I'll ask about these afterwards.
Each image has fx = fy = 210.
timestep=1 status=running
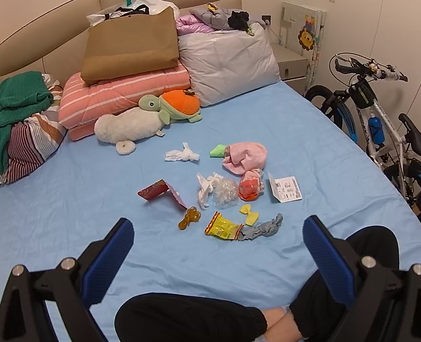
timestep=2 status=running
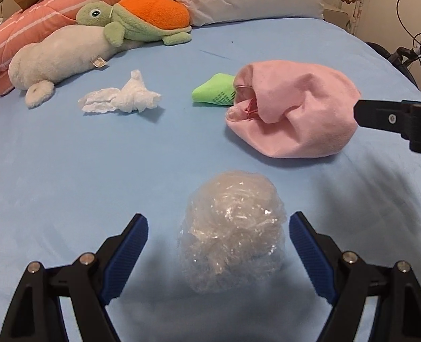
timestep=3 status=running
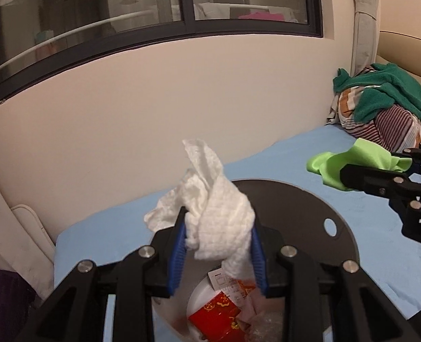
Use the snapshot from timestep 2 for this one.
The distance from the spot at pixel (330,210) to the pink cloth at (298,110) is 95 mm.
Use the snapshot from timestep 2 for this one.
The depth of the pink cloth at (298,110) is 169 mm.
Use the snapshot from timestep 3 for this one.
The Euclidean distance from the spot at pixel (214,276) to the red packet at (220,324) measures 109 mm.
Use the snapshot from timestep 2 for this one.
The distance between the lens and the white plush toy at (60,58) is 265 mm.
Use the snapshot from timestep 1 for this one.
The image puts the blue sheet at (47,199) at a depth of 626 mm.
